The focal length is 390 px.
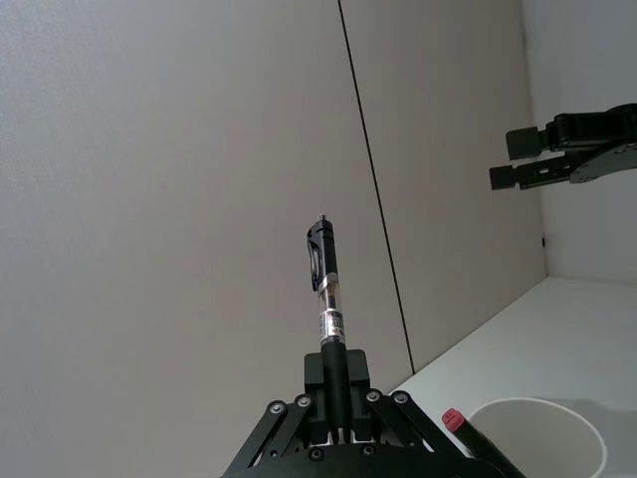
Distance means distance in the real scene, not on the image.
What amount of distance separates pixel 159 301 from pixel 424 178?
0.39m

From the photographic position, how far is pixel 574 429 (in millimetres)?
270

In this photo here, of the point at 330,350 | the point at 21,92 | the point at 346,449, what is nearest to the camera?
the point at 346,449

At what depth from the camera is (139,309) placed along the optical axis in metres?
0.35

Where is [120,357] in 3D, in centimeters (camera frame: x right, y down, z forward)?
(-17.4, 10.8, 34.0)

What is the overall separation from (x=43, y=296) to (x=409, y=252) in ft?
1.40

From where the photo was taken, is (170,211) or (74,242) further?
(170,211)

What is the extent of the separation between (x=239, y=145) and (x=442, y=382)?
413 millimetres

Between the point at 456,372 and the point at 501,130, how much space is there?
1.342 ft

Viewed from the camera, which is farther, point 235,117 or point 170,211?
point 235,117

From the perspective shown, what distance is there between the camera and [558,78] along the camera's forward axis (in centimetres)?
66.4

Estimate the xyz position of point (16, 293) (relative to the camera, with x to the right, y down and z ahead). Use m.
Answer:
(-0.231, 0.046, 0.296)

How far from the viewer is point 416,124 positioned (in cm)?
55.1

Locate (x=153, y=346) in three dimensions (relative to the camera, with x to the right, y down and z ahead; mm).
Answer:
(-152, 103, 356)

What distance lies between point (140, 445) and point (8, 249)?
0.20 m

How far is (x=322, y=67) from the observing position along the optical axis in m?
0.46

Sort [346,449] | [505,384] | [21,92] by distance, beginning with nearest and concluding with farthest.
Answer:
[346,449] → [21,92] → [505,384]

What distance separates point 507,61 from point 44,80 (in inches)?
26.50

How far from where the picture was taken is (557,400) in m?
0.47

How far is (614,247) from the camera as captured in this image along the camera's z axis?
2.203 ft

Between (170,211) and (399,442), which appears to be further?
(170,211)

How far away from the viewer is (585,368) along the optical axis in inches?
20.35

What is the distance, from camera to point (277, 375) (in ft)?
1.42
